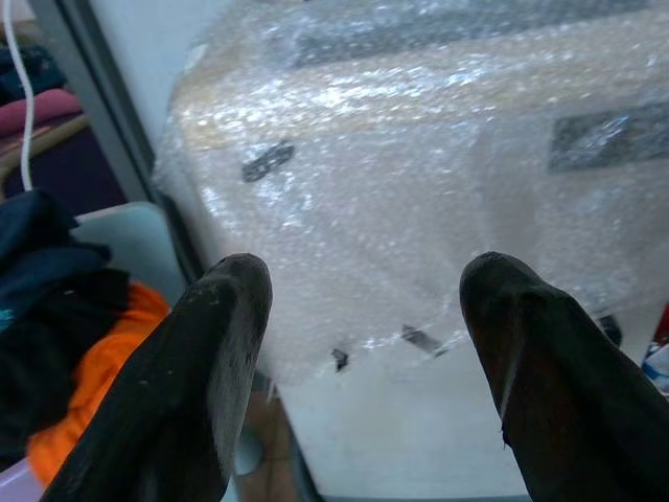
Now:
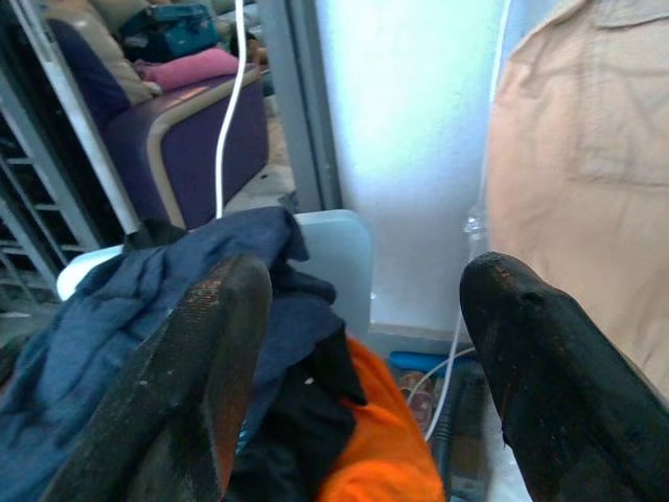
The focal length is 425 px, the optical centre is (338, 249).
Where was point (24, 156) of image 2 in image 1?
out of view
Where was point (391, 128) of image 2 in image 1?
hidden
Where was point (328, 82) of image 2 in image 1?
[140, 106]
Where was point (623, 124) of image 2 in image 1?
[184, 103]
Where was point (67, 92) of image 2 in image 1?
out of view
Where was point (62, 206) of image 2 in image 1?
out of view
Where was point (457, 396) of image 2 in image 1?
hidden
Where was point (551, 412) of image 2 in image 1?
on the gripper
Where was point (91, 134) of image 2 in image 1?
out of view
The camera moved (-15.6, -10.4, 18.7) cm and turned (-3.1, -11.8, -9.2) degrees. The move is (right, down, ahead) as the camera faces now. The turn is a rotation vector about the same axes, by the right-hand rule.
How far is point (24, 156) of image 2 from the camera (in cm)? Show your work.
Match in image 1: out of view, so can't triangulate
Depth by eye ≈ 105.8 cm
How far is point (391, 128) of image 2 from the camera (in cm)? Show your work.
Match in image 1: hidden, so can't triangulate
Depth by eye ≈ 76.8 cm
